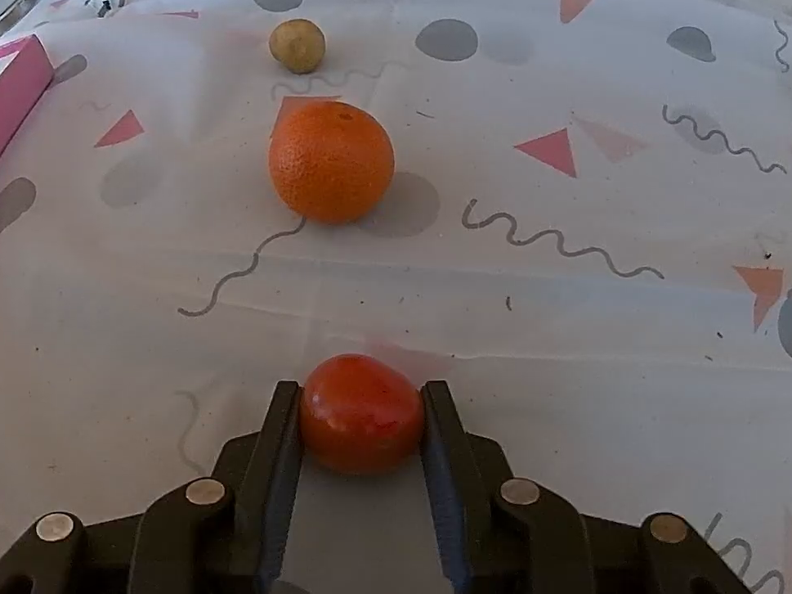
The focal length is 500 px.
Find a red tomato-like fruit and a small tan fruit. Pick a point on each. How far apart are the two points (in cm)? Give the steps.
Red tomato-like fruit: pixel (361, 424), depth: about 10.1 cm
Small tan fruit: pixel (296, 45), depth: about 20.8 cm
Difference across the image: about 13.2 cm
Depth difference = 20.8 - 10.1 = 10.7 cm
Distance = sqrt(difference across the image^2 + depth difference^2) = sqrt(13.2^2 + 10.7^2) = 17.0 cm
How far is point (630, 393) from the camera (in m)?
0.118
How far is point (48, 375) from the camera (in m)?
0.132
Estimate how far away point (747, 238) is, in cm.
14.6
